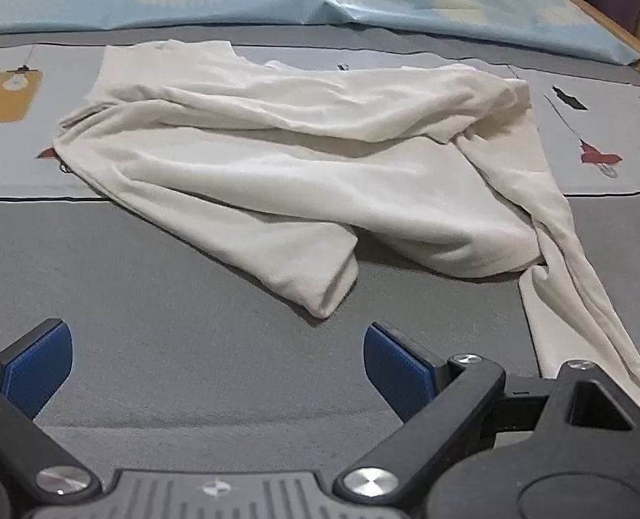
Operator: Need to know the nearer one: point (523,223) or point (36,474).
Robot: point (36,474)
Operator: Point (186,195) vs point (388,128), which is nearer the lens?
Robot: point (186,195)
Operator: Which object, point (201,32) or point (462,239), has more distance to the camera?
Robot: point (201,32)
